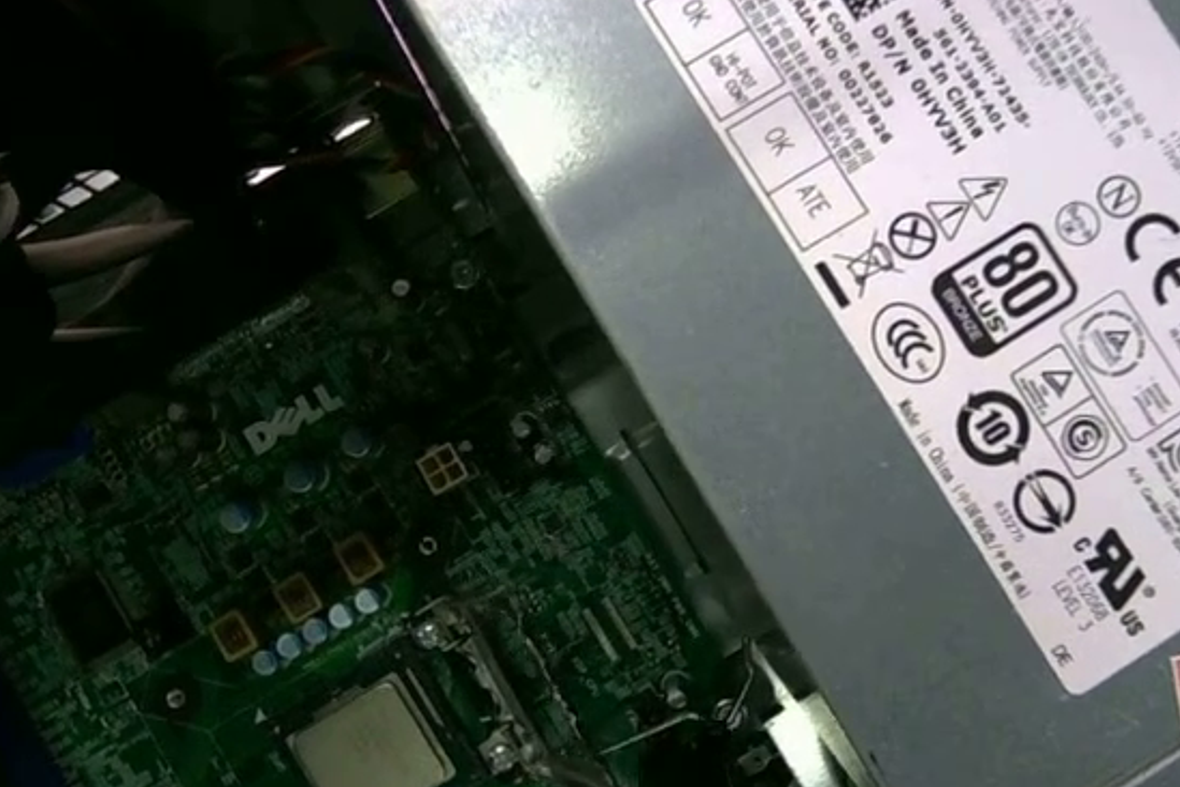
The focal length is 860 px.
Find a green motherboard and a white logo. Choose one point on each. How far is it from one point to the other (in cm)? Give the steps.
Green motherboard: pixel (336, 616), depth: about 20.8 cm
White logo: pixel (289, 420), depth: about 21.9 cm
Offset across the image: about 5.1 cm
Depth offset = 21.9 - 20.8 = 1.1 cm
Distance = sqrt(offset across the image^2 + depth offset^2) = sqrt(5.1^2 + 1.1^2) = 5.2 cm
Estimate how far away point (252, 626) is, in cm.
21.1
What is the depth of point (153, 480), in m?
0.218
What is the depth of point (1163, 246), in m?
0.080
